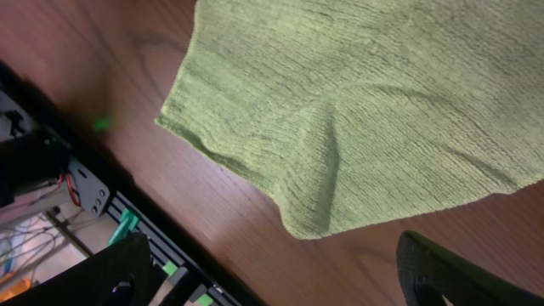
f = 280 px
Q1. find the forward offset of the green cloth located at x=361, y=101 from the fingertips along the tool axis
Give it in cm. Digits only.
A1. 14.8

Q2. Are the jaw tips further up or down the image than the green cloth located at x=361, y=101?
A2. down

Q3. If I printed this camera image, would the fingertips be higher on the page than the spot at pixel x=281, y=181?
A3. no

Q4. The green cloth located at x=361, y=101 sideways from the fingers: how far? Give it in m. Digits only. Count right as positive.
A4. 0.074

